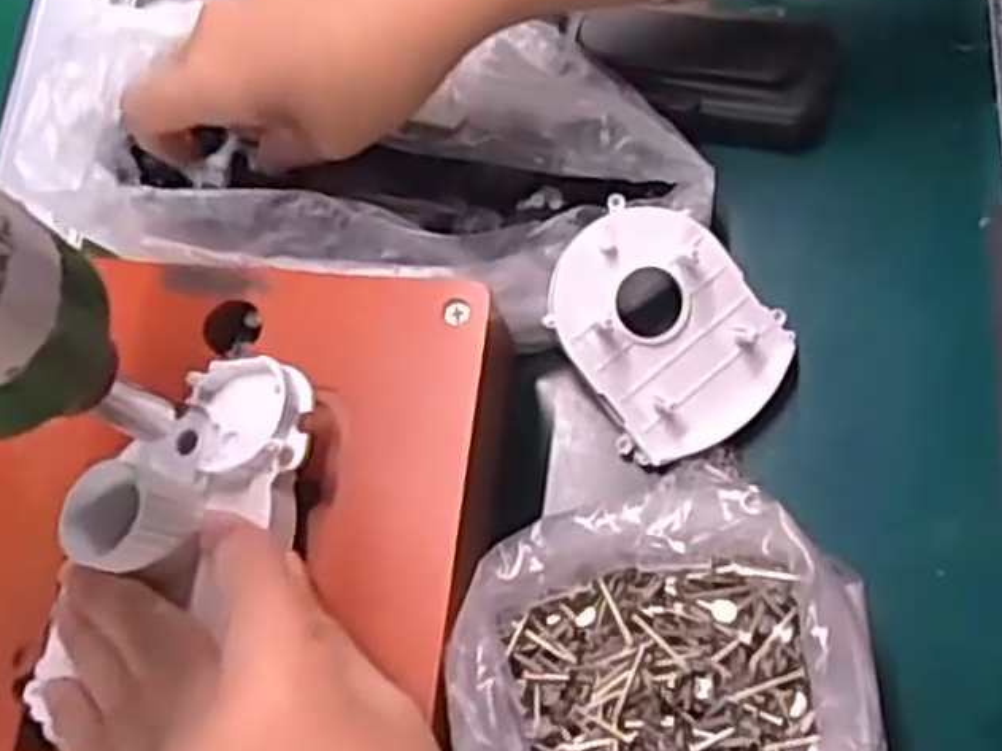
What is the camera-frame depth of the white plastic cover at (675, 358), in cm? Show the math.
Edge pixels: (575, 236), (745, 427)
Physical span parallel to the image plane: about 8.7 cm
Span in the image = sqrt((745 - 575)^2 + (427 - 236)^2) = 256 px
Focal length: about 1110 px
Distance from the camera = focal length * physical span / span in the image = 1110 * 8.7 / 256 = 37.7 cm
